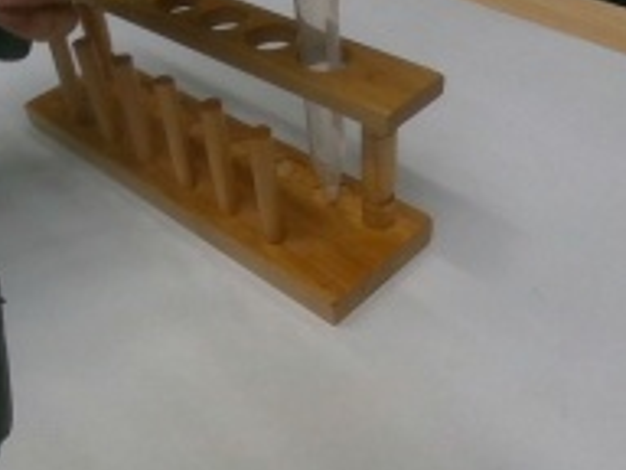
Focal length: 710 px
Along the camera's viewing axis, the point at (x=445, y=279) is 31.2 centimeters out.
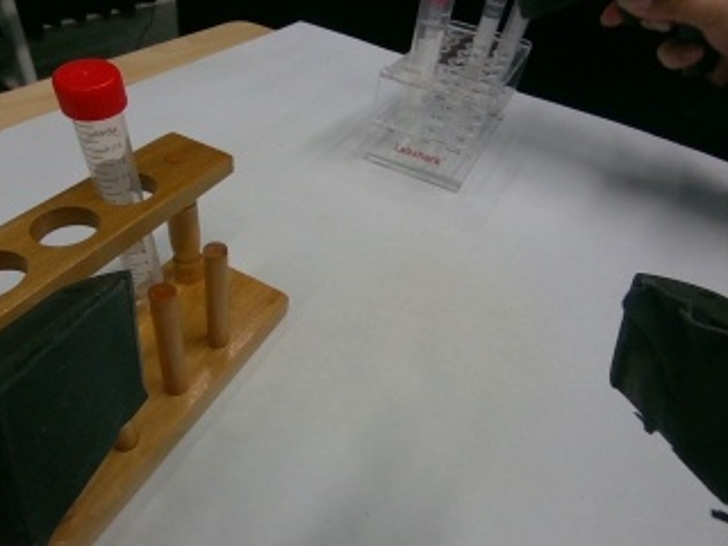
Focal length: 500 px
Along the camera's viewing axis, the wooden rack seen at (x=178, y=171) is 20.0 centimeters out.
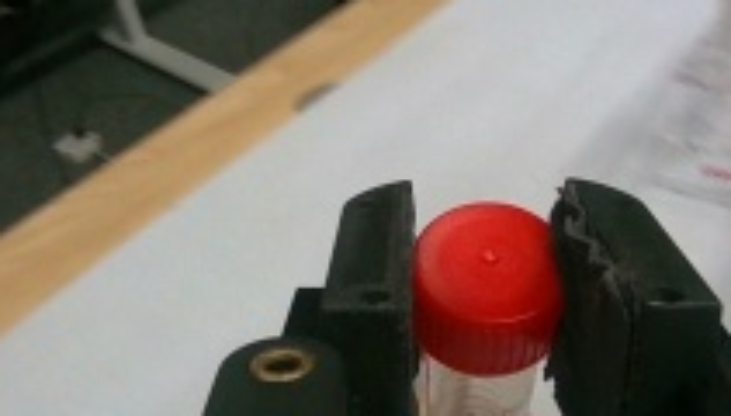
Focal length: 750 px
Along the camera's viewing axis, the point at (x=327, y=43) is 61.6 centimeters out.
